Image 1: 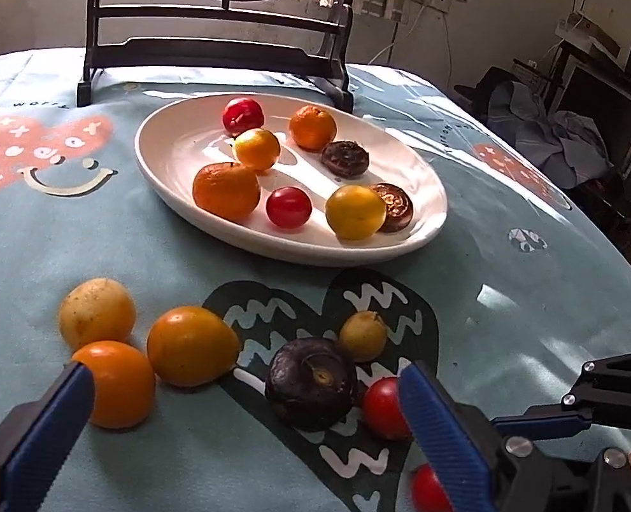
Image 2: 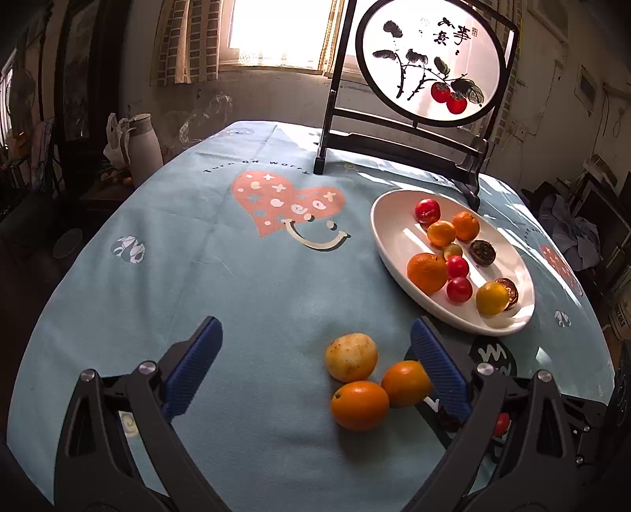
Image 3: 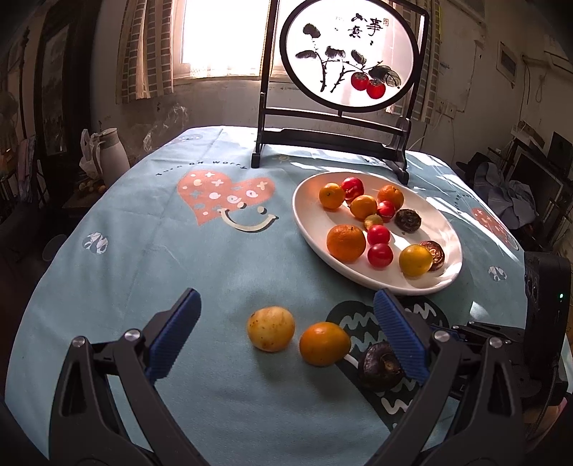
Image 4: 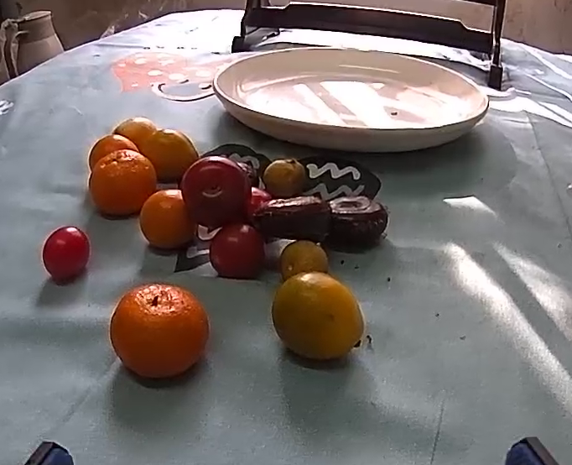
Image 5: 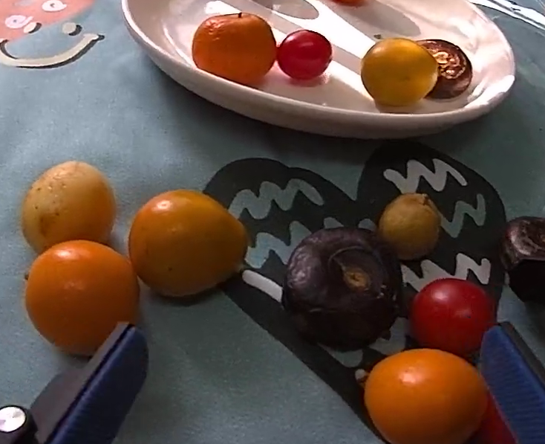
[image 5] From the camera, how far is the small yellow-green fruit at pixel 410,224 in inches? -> 6.8
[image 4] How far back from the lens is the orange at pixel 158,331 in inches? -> 8.2
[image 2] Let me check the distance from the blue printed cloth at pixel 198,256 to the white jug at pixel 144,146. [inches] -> 28.8
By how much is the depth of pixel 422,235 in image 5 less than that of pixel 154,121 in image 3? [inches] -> 30.1
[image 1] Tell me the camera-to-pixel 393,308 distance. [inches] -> 9.5
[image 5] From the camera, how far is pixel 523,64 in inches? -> 12.2
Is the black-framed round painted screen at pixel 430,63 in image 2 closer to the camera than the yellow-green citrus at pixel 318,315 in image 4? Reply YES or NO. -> NO
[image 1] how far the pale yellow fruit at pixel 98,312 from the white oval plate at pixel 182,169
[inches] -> 6.7
